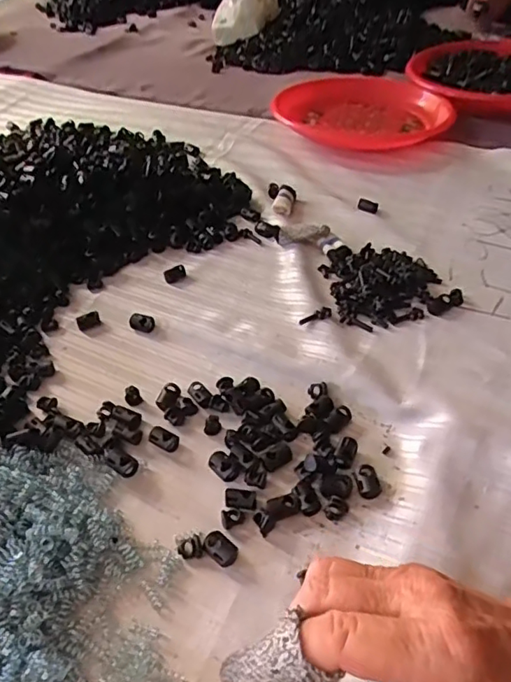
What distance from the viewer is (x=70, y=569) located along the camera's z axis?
29.0cm

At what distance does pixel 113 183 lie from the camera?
54.9cm

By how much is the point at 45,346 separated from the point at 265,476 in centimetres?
22.0

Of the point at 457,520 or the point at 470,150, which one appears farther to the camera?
the point at 470,150

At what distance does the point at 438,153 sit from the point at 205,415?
389mm

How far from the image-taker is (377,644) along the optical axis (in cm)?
19.2

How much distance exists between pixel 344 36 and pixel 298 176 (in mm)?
314

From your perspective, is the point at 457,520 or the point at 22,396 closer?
the point at 457,520

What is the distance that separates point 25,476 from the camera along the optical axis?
13.02 inches

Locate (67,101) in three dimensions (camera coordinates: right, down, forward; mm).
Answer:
(-292, -370, 851)

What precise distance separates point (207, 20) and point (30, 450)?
3.247ft

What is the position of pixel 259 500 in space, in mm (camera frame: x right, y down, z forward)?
(3, 100, 337)

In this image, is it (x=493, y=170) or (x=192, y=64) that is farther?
(x=192, y=64)

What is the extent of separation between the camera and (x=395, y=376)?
0.394 m

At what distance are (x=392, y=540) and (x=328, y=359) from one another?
141 millimetres

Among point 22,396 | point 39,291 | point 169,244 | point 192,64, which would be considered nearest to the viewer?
point 22,396

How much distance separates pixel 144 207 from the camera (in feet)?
1.781

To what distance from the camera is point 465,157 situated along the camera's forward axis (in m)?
0.574

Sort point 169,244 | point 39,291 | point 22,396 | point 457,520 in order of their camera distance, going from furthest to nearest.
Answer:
point 169,244, point 39,291, point 22,396, point 457,520

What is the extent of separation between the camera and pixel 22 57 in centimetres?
104.8

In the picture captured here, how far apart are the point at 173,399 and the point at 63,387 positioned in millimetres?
89

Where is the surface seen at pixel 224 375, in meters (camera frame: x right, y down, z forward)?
(-0.025, 0.027, 0.420)

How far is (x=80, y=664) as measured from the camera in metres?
0.264
